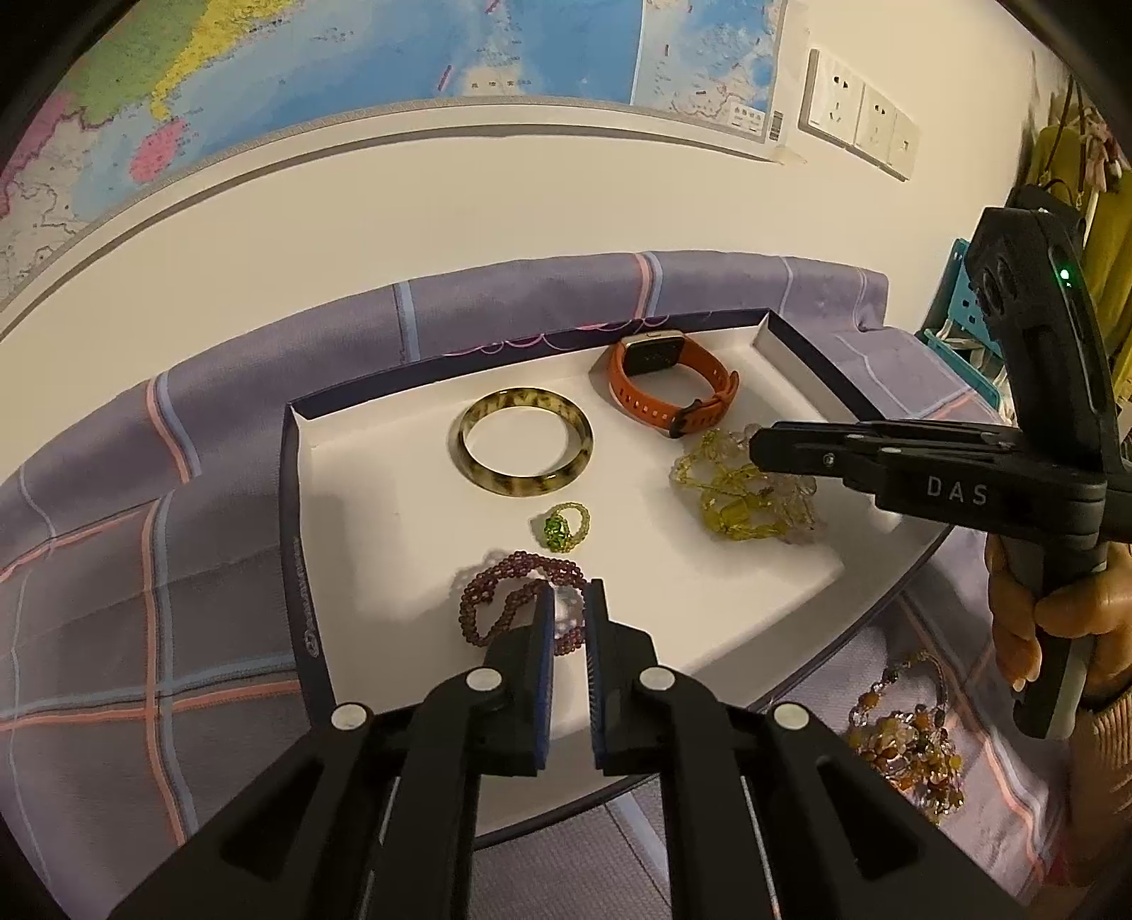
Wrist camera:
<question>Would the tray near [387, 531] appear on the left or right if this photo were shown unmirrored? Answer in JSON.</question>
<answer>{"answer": "left"}</answer>
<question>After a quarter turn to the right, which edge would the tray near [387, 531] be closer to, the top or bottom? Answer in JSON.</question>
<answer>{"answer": "top"}</answer>
